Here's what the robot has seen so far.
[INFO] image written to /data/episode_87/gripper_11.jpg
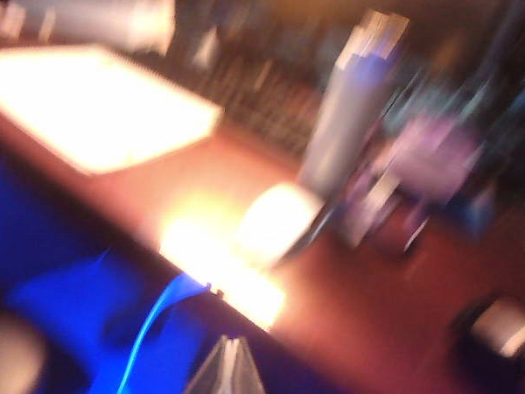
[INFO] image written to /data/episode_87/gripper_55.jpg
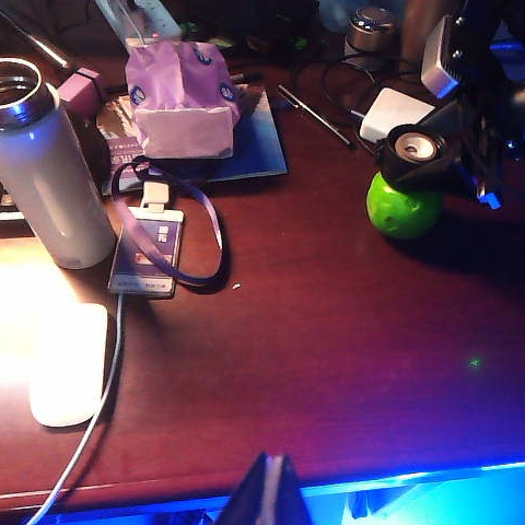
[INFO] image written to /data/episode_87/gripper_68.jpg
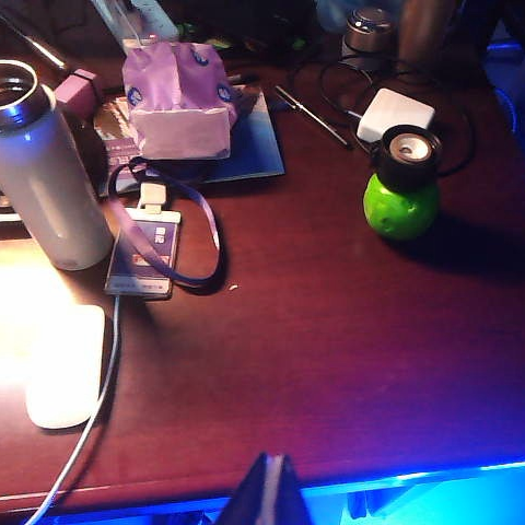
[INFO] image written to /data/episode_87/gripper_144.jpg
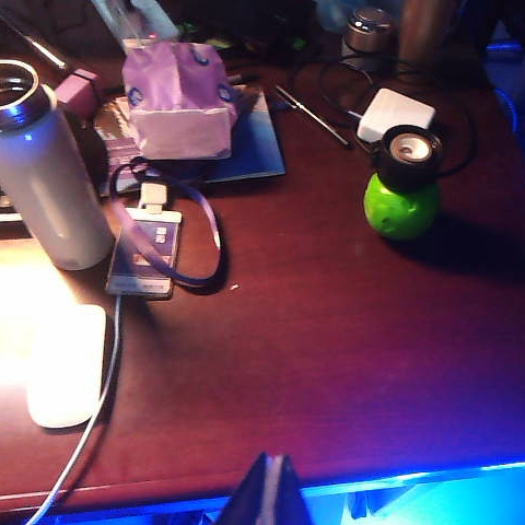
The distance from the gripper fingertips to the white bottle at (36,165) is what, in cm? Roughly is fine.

37cm

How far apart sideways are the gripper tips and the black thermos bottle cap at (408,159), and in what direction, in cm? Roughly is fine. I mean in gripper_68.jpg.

9cm to the right

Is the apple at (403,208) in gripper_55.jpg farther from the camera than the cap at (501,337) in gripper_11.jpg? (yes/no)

yes

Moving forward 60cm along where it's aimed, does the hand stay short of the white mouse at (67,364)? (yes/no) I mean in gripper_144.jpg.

no

